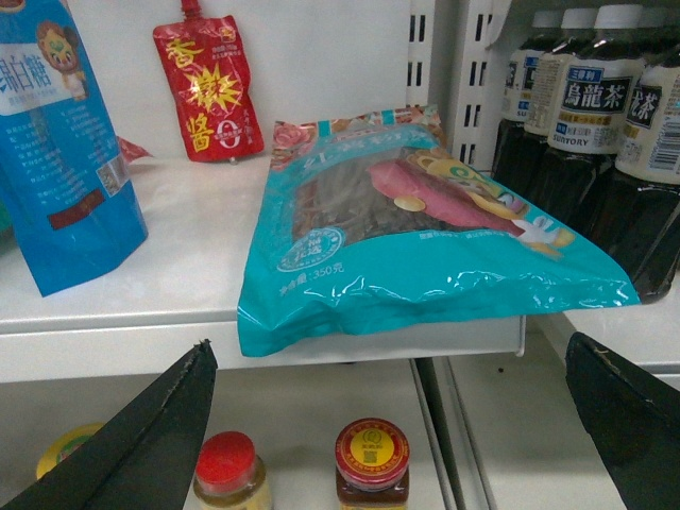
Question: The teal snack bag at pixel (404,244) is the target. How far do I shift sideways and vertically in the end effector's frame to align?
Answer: 2.2 centimeters to the right, then 3.9 centimeters down.

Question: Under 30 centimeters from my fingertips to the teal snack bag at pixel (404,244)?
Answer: Yes.

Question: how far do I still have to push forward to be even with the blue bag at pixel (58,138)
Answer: 18.6 centimeters.

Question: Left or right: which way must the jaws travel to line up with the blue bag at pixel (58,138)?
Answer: Left.

